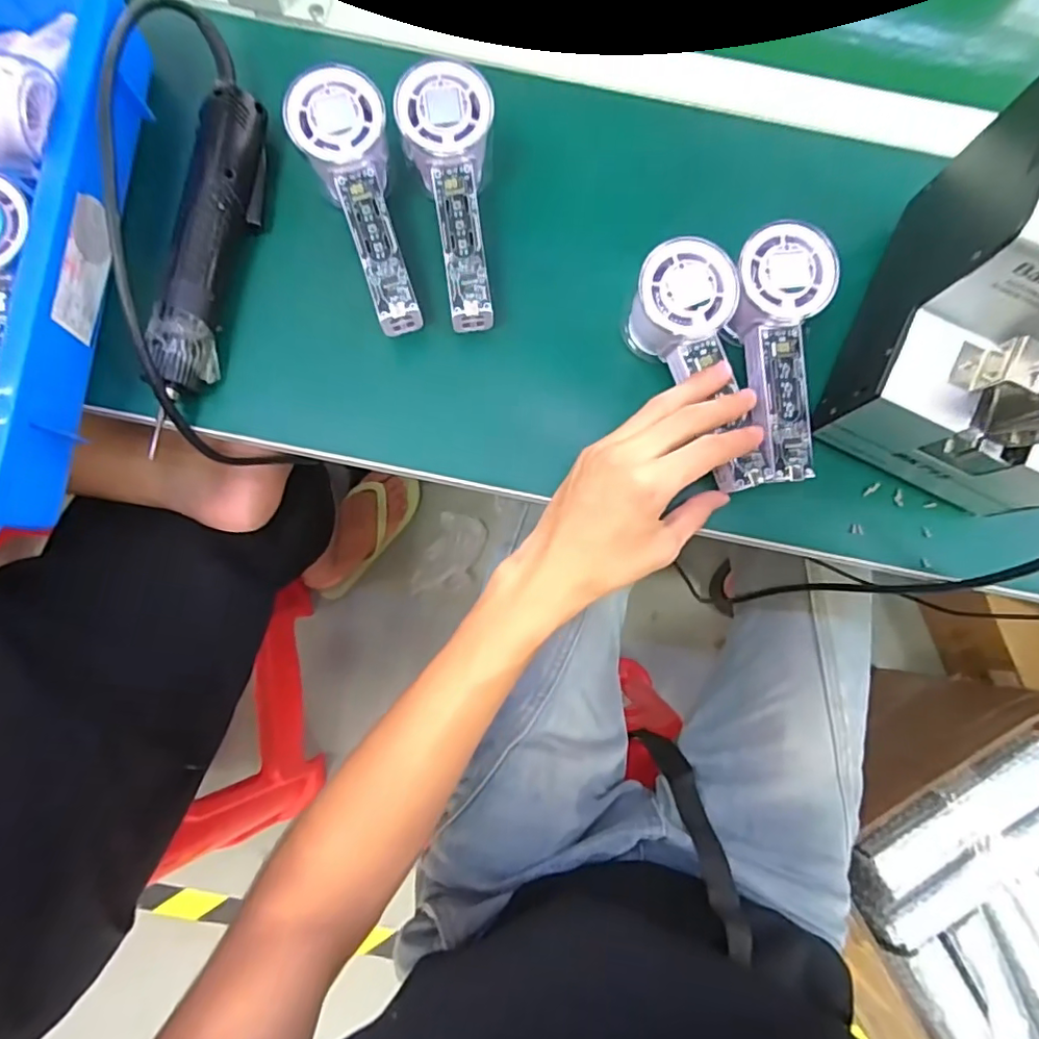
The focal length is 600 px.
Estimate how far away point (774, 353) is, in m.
0.346
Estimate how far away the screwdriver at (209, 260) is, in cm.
37.1
